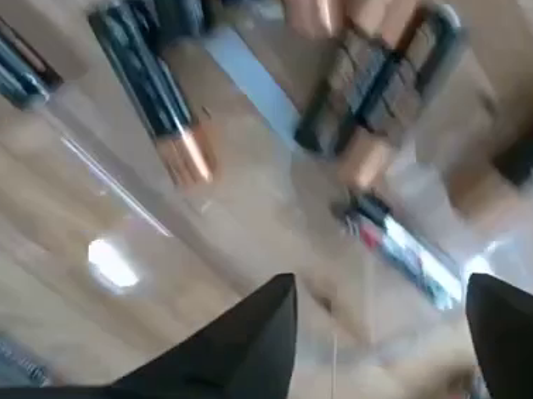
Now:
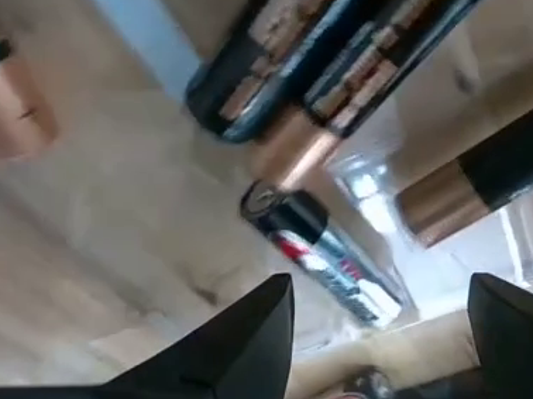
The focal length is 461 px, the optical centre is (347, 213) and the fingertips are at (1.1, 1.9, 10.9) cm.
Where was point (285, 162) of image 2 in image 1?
[358, 166]
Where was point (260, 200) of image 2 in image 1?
[343, 202]
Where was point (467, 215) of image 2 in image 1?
[500, 196]
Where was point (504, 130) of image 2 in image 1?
[523, 134]
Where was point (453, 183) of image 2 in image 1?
[487, 176]
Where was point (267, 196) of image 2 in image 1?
[347, 198]
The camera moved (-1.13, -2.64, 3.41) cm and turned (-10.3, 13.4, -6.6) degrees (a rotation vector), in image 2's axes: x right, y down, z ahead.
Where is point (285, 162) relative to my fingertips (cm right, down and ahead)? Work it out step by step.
Same point in image 1: (358, 166)
Lens distortion: small
Without the rotation = (358, 166) rotated by (10.3, -13.4, 6.6) degrees = (258, 73)
Shift in y = 73 - 162 = -89 px
Pixels from centre = 73 - 213 = -140 px
Depth = (focal length * move down - pixels from centre * move ahead) / shift = (461 * (-2.64) - (-140) * 3.41) / (-89) = (-1217.04 - (-477.4)) / (-89) = -739.64 / (-89) = 8.3 cm
Right of the camera = (x - centre x) * depth / focal length = (285 - 347) * 8.3 / 461 = -1.1 cm
Down from the camera = (y - centre y) * depth / focal length = (162 - 213) * 8.3 / 461 = -0.9 cm
Offset = (right, down, depth) - fingertips = (-1.1, -0.9, 8.3) - (1.1, 1.9, 10.9) = (-2.2, -2.8, -2.6) cm
Between the fingers? no
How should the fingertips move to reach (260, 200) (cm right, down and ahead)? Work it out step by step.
Same point in image 1: (343, 202)
Lens distortion: small
Without the rotation = (343, 202) rotated by (10.3, -13.4, 6.6) degrees = (238, 109)
Shift in y = 109 - 200 = -91 px
Pixels from centre = 109 - 213 = -104 px
Depth = (focal length * move down - pixels from centre * move ahead) / shift = (461 * (-2.64) - (-104) * 3.41) / (-91) = (-1217.04 - (-354.64)) / (-91) = -862.4 / (-91) = 9.5 cm
Right of the camera = (x - centre x) * depth / focal length = (260 - 347) * 9.5 / 461 = -1.8 cm
Down from the camera = (y - centre y) * depth / focal length = (200 - 213) * 9.5 / 461 = -0.3 cm
Offset = (right, down, depth) - fingertips = (-1.8, -0.3, 9.5) - (1.1, 1.9, 10.9) = (-2.9, -2.2, -1.4) cm
Between the fingers? no
